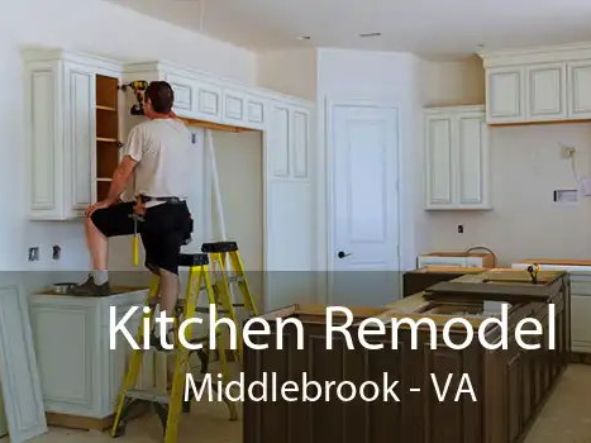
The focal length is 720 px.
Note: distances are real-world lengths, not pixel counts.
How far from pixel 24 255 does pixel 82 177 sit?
1.94 ft

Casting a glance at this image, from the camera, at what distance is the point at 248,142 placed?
240 inches

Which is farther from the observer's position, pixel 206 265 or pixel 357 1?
pixel 357 1

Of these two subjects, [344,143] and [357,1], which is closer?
[357,1]

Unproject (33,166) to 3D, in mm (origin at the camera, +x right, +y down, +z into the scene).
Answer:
(-1602, -337, 4475)

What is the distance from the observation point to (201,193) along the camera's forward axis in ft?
19.6

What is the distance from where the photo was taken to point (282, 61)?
6.71 meters

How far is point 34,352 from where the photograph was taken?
14.4 ft

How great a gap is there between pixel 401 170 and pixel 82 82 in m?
3.30

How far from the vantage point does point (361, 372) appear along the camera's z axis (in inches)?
123

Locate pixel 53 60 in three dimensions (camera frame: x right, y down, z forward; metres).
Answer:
(-1.43, -0.96, 4.34)

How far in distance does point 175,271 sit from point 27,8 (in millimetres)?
1908

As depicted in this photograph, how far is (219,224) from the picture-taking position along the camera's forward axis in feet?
19.3

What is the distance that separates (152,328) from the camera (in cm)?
431

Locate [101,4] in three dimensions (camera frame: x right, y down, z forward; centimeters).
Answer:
(-133, -150, 502)

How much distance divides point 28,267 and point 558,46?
186 inches

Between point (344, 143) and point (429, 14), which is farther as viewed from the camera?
point (344, 143)

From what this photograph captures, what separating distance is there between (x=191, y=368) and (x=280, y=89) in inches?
109

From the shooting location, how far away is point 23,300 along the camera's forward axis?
4.37m

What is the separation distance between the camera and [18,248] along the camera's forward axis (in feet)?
14.6

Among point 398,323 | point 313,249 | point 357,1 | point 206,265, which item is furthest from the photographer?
point 313,249

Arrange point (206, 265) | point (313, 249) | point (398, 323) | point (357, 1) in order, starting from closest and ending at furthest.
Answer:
point (398, 323)
point (206, 265)
point (357, 1)
point (313, 249)

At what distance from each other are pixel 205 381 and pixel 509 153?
151 inches
